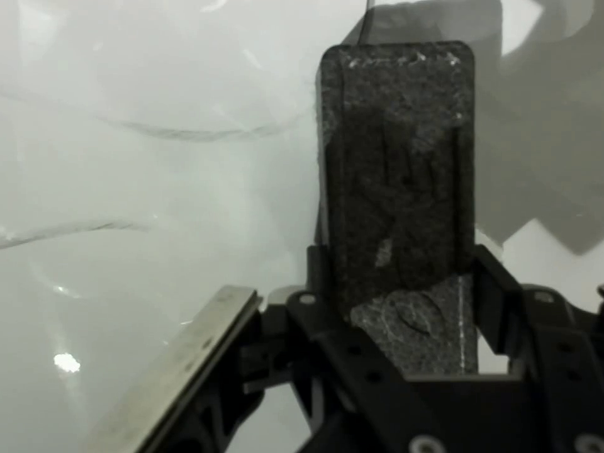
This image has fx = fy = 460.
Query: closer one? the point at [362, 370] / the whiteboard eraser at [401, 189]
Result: the point at [362, 370]
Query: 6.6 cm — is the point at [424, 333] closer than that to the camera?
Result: no
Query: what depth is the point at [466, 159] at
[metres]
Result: 0.152 m
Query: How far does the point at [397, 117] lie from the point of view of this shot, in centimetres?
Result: 15.2 cm
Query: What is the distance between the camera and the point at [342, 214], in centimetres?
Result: 15.6 cm
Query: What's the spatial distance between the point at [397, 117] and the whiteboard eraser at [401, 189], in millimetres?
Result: 24 mm
